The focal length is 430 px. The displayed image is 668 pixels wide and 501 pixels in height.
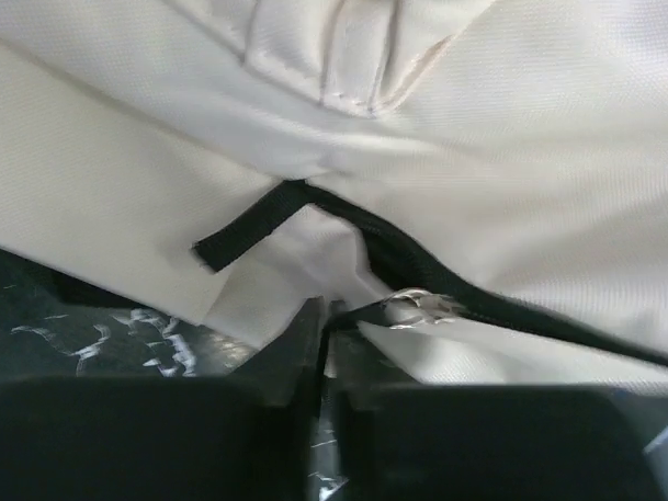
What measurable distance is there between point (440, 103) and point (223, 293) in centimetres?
10.8

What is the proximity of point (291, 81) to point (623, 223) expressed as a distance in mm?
130

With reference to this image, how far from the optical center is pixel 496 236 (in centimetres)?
16.1

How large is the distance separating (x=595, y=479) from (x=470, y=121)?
125mm

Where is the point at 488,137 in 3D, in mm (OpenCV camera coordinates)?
(52, -38, 143)

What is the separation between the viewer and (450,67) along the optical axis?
0.128 m

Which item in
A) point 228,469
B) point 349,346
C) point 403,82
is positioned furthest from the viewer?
point 403,82

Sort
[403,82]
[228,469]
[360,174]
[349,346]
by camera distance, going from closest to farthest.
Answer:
1. [228,469]
2. [349,346]
3. [403,82]
4. [360,174]

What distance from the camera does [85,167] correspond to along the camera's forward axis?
14.6 centimetres

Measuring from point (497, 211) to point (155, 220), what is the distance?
127mm

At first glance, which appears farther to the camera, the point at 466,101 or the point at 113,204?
the point at 113,204

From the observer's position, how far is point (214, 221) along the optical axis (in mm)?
158

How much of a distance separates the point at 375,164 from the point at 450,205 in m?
0.033

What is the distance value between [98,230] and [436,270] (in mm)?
125

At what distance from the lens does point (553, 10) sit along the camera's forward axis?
122mm

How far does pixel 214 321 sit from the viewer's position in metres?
0.179

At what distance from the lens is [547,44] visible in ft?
0.414

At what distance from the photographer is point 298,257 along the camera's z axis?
0.522 ft

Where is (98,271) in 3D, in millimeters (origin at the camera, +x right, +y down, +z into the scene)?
(-90, 8, 161)

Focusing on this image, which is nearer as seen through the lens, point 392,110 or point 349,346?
point 349,346

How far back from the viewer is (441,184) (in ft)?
0.507

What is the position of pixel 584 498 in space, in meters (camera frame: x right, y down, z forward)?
(0.017, 0.017, 0.029)

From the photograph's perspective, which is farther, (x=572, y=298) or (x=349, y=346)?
(x=572, y=298)
